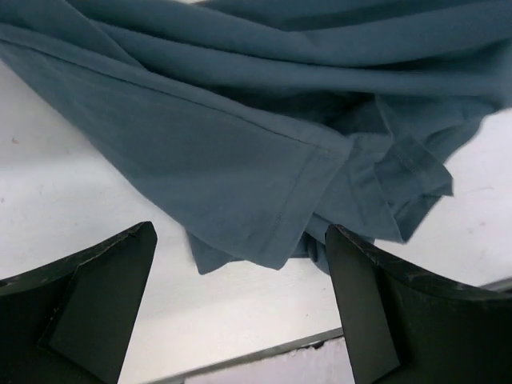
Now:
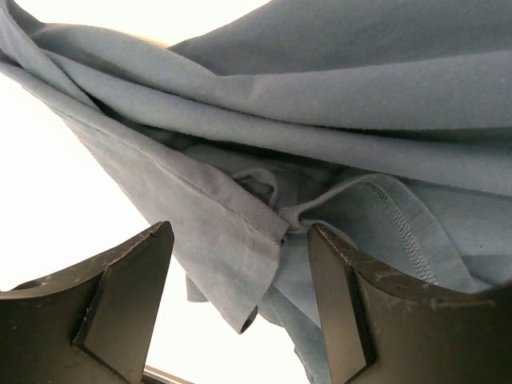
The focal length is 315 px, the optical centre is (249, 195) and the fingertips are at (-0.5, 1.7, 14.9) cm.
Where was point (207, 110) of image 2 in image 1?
[276, 65]
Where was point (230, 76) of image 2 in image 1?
[293, 34]
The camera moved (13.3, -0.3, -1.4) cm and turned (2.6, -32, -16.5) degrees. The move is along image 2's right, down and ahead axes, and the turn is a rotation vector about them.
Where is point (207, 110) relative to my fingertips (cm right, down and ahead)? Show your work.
Same point in image 1: (276, 65)
Lens distortion: small
Corrected for the turn = (276, 65) rotated by (-2.6, 32, 16.5) degrees = (529, 94)
Parallax in x = 529 − 207 = 322 px
Pixels from centre = 529 − 249 = 280 px
Depth = (focal length × move right − pixels from centre × move ahead) ÷ parallax = (315 × 13.3 − 280 × (-1.4)) ÷ 322 = (4189.5 − (-392)) ÷ 322 = 4581.5 ÷ 322 = 14.2 cm
Right of the camera = (x − centre x) × depth ÷ focal length = (207 − 249) × 14.2 ÷ 315 = -1.9 cm
Down from the camera = (y − centre y) × depth ÷ focal length = (110 − 195) × 14.2 ÷ 315 = -3.8 cm
Offset = (right, down, depth) − fingertips = (-1.9, -3.8, 14.2) − (-0.5, 1.7, 14.9) = (-1.4, -5.5, -0.7) cm
Between the fingers? no
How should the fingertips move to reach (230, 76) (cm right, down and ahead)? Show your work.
Same point in image 1: (293, 34)
Lens distortion: small
Corrected for the turn = (293, 34) rotated by (-2.6, 32, 16.5) degrees = (571, 56)
Parallax in x = 571 − 230 = 341 px
Pixels from centre = 571 − 249 = 322 px
Depth = (focal length × move right − pixels from centre × move ahead) ÷ parallax = (315 × 13.3 − 322 × (-1.4)) ÷ 341 = (4189.5 − (-450.8)) ÷ 341 = 4640.3 ÷ 341 = 13.6 cm
Right of the camera = (x − centre x) × depth ÷ focal length = (230 − 249) × 13.6 ÷ 315 = -0.8 cm
Down from the camera = (y − centre y) × depth ÷ focal length = (76 − 195) × 13.6 ÷ 315 = -5.1 cm
Offset = (right, down, depth) − fingertips = (-0.8, -5.1, 13.6) − (-0.5, 1.7, 14.9) = (-0.3, -6.8, -1.3) cm
Between the fingers? no
